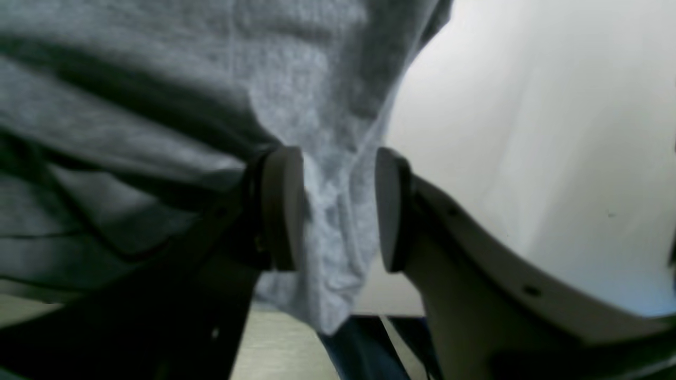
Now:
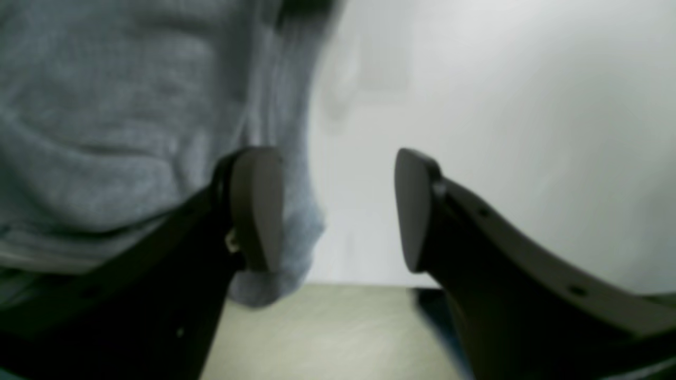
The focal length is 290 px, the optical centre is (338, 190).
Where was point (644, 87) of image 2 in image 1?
[536, 148]
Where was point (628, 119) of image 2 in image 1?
[524, 171]
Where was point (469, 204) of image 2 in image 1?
on the gripper
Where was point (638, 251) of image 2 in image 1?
hidden
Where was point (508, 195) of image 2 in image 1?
hidden
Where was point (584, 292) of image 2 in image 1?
on the gripper
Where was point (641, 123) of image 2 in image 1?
[532, 176]
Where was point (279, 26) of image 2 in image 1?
moved
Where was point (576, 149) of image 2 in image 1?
[489, 190]
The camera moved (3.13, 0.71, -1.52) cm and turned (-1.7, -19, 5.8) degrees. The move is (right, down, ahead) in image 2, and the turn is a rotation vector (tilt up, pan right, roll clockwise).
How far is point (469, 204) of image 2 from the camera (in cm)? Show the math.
In image 1: it moves with the camera, so can't triangulate
Depth by eye ≈ 7.9 cm
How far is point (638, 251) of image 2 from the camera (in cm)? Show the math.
In image 1: hidden, so can't triangulate
Depth by eye ≈ 23.0 cm
